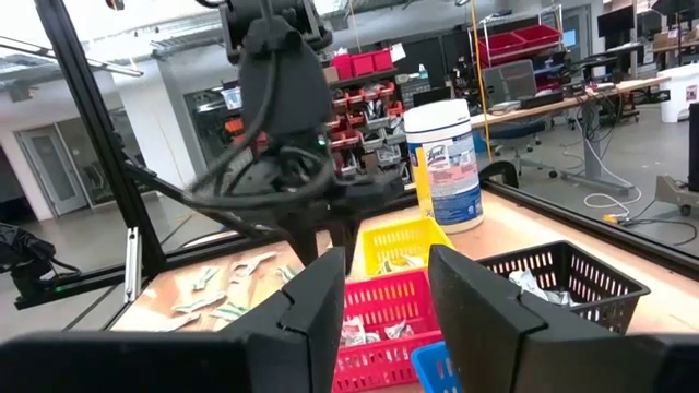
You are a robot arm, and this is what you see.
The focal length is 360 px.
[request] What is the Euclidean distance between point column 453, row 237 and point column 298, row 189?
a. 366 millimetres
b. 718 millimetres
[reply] a. 366 millimetres
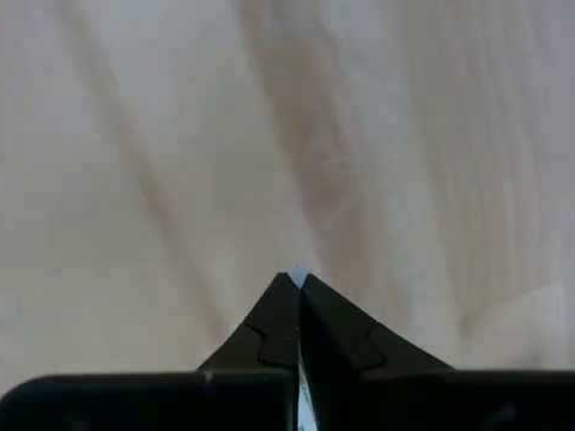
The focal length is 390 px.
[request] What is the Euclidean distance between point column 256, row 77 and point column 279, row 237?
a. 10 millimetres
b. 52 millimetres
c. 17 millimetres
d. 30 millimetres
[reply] b. 52 millimetres
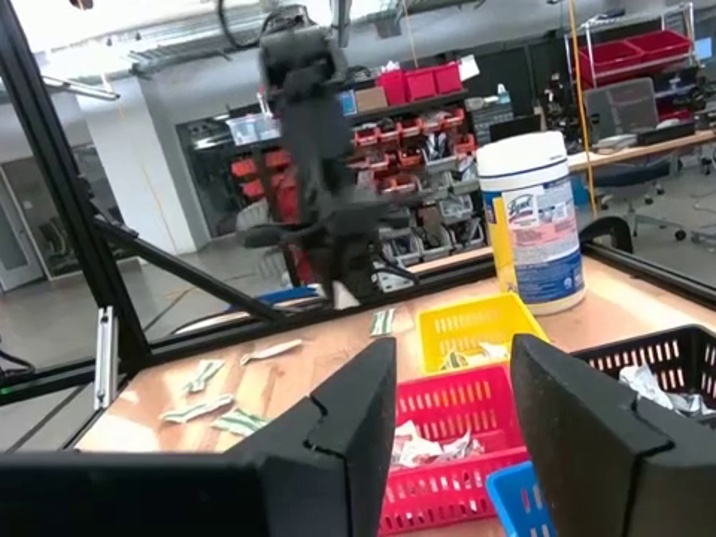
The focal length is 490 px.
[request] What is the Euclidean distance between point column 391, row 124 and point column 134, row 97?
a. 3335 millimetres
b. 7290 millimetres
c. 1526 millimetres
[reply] a. 3335 millimetres
